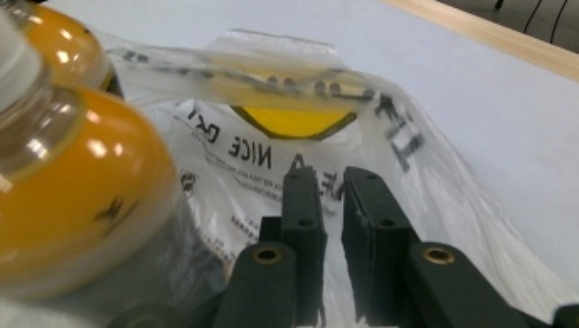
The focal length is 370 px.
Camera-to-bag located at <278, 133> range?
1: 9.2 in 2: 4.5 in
1

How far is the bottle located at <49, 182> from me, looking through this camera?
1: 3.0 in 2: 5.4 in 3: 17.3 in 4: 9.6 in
1

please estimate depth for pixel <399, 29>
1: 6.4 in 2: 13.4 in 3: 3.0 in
2

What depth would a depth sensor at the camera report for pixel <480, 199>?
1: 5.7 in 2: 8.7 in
2

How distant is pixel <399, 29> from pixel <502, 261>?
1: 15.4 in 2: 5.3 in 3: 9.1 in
3

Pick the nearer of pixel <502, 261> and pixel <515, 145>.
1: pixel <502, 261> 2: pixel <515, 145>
1

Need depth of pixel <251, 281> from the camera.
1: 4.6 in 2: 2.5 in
2

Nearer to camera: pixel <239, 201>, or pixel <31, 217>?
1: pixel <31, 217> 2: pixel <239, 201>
1

